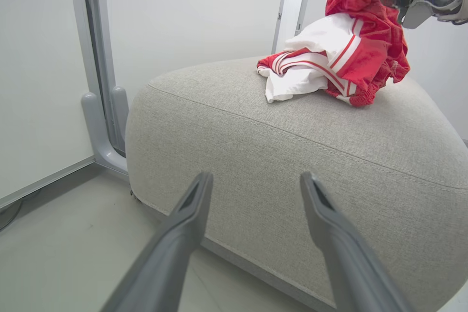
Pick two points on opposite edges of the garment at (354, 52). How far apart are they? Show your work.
True size ~ 18.5 cm
Opposite edges: (282, 52), (406, 52)
Apparent size = 406 - 282 = 124 px
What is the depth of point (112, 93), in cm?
59.4
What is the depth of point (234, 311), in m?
0.415
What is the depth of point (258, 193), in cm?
30.8
